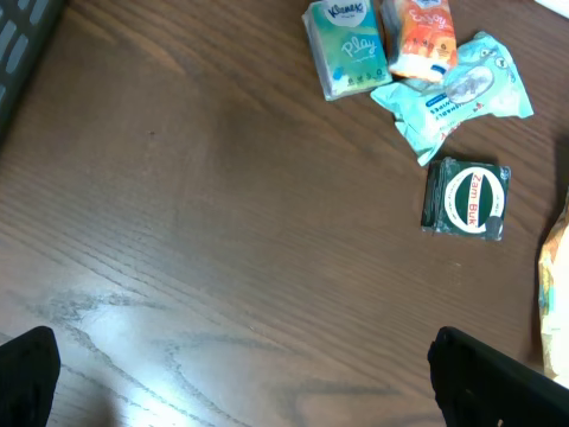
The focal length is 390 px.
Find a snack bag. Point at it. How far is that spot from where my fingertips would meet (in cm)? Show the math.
Where the fingertips would meet: pixel (237, 350), depth ≈ 9.5 cm
Snack bag: pixel (419, 23), depth ≈ 28.9 cm
Ahead = object depth - fingertip depth = 28.9 - 9.5 = 19.4 cm
Right of the fingertips ≈ 13.5 cm
Down from the fingertips ≈ -17.8 cm
Total distance = √(ahead² + right² + down²) = √(19.4² + 13.5² + (-17.8)²) = 29.6 cm
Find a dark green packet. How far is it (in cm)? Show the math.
Location: (466, 187)
Edge pixels: (425, 192), (505, 204)
Size in the image = √((505 - 425)² + (204 - 192)²) = 81 px
Actual size ≈ 6.6 cm
Depth = focal length × actual size / size in the image = 390 × 6.6 / 81 = 31.8 cm
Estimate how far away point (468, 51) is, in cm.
32.1
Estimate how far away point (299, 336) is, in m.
0.333
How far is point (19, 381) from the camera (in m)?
0.079
